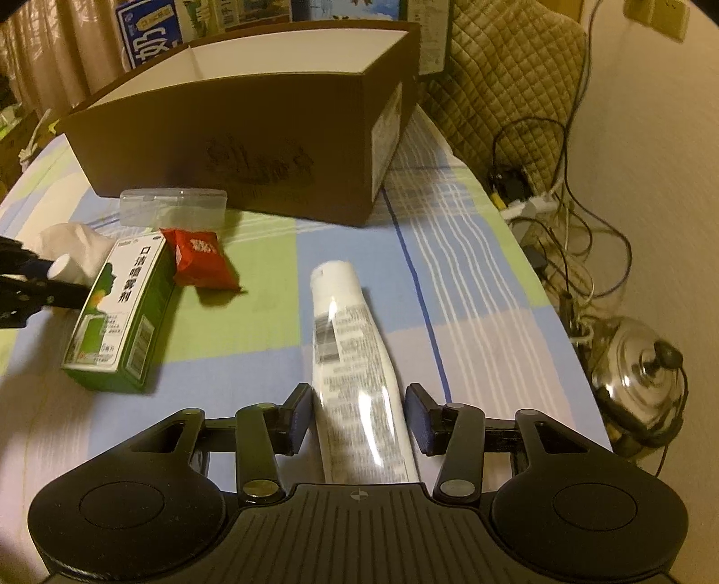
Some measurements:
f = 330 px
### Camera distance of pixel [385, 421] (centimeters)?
12.9

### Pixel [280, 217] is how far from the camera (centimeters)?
25.7

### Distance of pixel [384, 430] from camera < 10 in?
Yes

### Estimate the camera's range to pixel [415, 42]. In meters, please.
0.264

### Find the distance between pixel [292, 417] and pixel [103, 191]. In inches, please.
14.8

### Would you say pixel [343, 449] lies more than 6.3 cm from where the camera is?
Yes

